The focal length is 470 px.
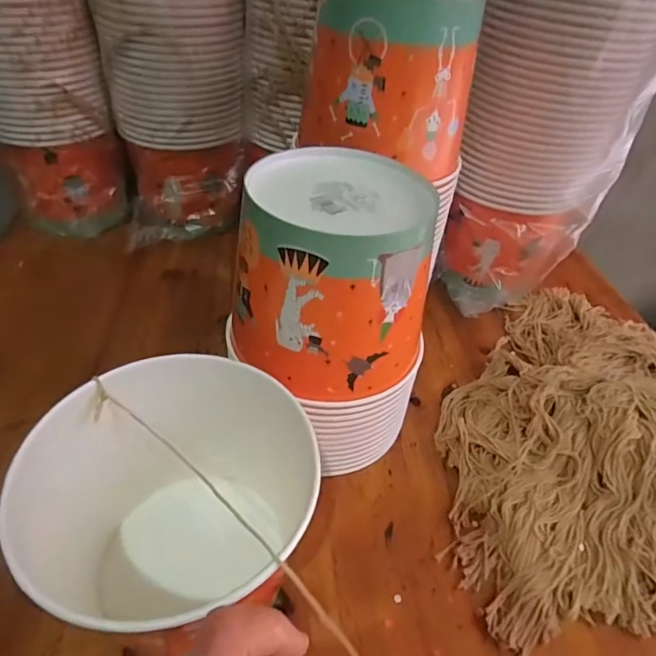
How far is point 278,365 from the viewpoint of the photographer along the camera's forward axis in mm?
341

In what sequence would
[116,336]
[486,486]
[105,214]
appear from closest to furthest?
[486,486] → [116,336] → [105,214]

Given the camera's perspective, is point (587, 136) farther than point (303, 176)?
Yes

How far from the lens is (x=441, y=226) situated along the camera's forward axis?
19.55 inches

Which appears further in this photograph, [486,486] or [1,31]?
[1,31]

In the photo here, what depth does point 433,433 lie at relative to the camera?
453mm

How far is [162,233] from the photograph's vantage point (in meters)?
0.634

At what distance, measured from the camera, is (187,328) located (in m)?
0.541

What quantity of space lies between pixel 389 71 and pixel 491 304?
332 millimetres

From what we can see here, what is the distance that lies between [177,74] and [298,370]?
38.9 centimetres

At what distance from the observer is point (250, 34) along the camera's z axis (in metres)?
0.533

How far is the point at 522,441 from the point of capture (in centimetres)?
41.0

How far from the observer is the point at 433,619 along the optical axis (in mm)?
336

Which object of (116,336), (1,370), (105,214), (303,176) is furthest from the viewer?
(105,214)

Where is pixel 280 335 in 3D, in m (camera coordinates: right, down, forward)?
(-0.033, 0.005, 0.325)

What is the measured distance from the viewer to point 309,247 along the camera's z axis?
28.2 centimetres

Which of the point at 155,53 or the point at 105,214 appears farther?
the point at 105,214

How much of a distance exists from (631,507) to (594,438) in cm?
5.9

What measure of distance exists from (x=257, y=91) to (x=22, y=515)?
1.648 ft

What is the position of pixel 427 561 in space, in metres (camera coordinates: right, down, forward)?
(0.077, 0.180, 0.367)

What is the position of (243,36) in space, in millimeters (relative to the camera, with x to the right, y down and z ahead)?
(-96, -332, 540)

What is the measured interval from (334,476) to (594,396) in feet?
0.831

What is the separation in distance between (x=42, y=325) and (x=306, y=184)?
0.367 metres
